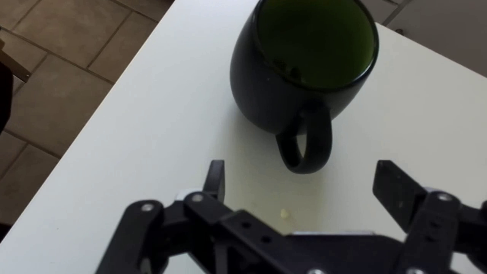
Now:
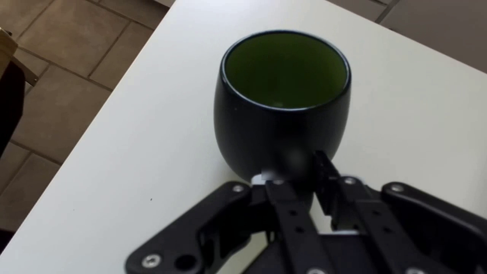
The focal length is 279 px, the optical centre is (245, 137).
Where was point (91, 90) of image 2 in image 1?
[91, 81]
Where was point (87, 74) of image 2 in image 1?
[86, 64]
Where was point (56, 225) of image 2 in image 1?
[42, 243]
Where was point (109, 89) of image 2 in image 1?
[109, 81]
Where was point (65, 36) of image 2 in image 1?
[64, 24]
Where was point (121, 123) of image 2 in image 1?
[115, 134]
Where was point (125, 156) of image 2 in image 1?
[118, 170]
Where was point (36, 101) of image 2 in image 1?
[34, 91]
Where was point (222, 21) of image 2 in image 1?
[225, 23]
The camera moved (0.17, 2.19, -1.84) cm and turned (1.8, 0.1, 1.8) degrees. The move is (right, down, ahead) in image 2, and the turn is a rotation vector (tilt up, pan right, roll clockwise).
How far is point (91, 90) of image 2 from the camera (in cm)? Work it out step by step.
Same point in image 1: (91, 81)
Lens distortion: small
Corrected for the turn = (91, 81) rotated by (-1.8, -0.1, -1.8) degrees = (90, 95)
Disparity in y = 95 − 90 = 5 px, too small to triangulate
Estimated depth ≈ 103.4 cm
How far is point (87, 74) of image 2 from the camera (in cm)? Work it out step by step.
Same point in image 1: (86, 64)
Lens distortion: small
Corrected for the turn = (86, 64) rotated by (-1.8, -0.1, -1.8) degrees = (84, 78)
Disparity in y = 78 − 74 = 4 px, too small to triangulate
Estimated depth ≈ 105.1 cm
